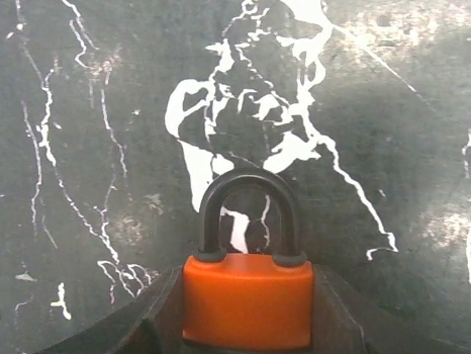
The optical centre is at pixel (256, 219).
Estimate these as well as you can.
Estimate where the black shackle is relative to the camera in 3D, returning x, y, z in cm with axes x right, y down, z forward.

(-0.5, -1.4, 14.4)

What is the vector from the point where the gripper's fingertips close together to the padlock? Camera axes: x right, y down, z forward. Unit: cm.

(-0.1, 0.2, -2.0)

